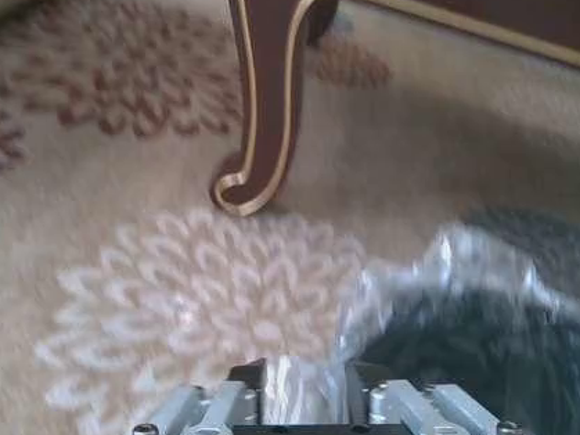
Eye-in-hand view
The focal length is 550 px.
**Which is the more faraway one, the spot at pixel 537,20 or the spot at pixel 535,151?**
The spot at pixel 535,151.

**Depth ordering question: the spot at pixel 321,252 in front of the spot at pixel 451,51 relative to the camera? Answer yes or no.**
Yes.

**Does the camera see the spot at pixel 78,348 from a shorter distance than the spot at pixel 118,28? Answer yes or no.**
Yes.

